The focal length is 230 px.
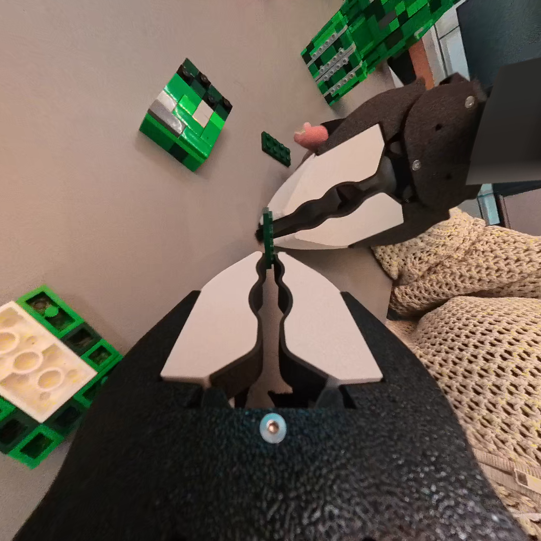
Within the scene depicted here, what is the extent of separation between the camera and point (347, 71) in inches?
10.24

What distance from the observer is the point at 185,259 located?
0.122m

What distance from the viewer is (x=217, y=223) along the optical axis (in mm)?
140

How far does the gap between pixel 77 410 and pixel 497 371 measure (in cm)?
31.6

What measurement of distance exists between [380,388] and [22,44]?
0.178 metres

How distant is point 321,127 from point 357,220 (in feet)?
0.221

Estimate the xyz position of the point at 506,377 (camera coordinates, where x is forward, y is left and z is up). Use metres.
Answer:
(0.209, -0.218, -0.099)

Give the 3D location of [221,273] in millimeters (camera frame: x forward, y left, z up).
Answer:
(106, 23, -2)

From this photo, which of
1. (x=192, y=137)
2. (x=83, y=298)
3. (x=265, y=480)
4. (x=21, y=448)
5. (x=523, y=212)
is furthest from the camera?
(x=523, y=212)

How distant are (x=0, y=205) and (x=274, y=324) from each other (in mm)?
139

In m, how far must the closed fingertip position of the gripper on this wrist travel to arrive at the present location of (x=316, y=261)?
0.079

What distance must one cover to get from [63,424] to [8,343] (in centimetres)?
2.9

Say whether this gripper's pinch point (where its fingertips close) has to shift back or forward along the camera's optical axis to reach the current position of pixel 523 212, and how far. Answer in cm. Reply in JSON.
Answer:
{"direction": "forward", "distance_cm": 68.3}

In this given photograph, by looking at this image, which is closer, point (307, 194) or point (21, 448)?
point (21, 448)

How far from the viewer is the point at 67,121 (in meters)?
0.095

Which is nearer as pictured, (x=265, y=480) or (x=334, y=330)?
(x=265, y=480)

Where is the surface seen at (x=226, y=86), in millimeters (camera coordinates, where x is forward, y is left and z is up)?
(167, 32, 135)

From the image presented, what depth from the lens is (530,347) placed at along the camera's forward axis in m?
0.216

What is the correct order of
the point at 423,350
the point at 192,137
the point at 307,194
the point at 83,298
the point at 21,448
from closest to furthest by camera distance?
the point at 21,448, the point at 83,298, the point at 192,137, the point at 307,194, the point at 423,350

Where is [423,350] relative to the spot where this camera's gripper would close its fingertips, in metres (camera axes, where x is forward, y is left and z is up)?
(0.131, -0.185, -0.106)

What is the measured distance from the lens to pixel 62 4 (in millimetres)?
101

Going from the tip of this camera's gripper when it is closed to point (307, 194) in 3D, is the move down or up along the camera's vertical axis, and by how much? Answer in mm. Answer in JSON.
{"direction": "up", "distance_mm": 40}

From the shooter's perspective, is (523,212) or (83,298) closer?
(83,298)

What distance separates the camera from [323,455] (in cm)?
4.5

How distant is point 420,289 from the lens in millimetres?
336

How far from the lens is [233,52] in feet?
0.585

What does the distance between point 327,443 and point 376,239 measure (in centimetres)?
14.0
